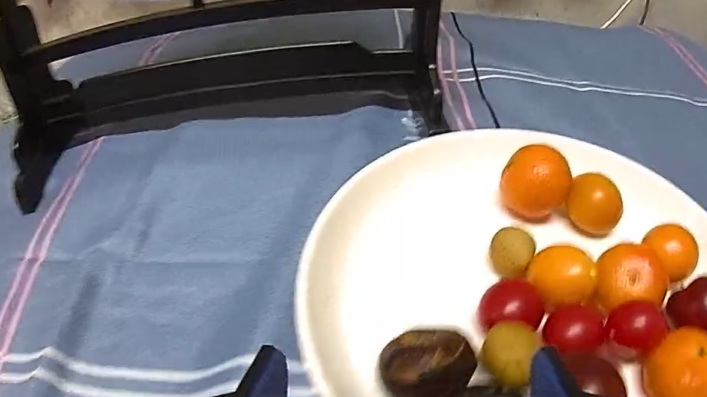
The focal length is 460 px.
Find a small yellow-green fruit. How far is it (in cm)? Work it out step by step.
Position in the image: (509, 352)
Edge pixels: (499, 383), (518, 321)
Size in pixels = √((518 - 499)² + (383 - 321)²) = 65 px
Real size ≈ 2.8 cm
Depth = focal length × real size / size in pixels = 460 × 2.8 / 65 = 19.8 cm
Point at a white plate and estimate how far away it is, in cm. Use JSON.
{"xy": [385, 226], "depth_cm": 25.8}
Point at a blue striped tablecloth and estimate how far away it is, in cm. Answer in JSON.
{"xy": [128, 255], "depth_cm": 25.2}
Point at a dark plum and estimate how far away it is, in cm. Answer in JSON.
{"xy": [699, 305], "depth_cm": 19.9}
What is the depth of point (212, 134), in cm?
33.9
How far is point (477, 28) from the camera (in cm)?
50.4
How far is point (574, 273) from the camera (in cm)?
21.1
